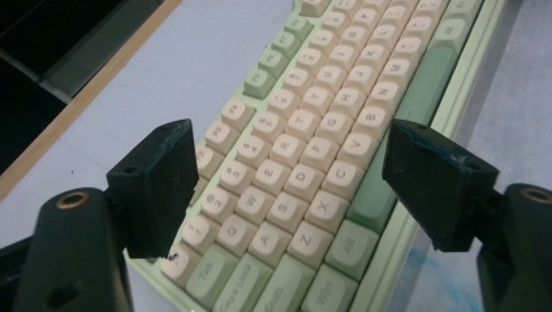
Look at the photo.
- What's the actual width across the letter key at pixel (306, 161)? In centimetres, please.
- 1.7 centimetres
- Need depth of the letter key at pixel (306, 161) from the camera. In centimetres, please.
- 15.7 centimetres
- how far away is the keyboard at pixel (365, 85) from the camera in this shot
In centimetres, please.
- 17.0 centimetres
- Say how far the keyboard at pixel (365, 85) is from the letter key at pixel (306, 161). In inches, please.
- 2.4 inches
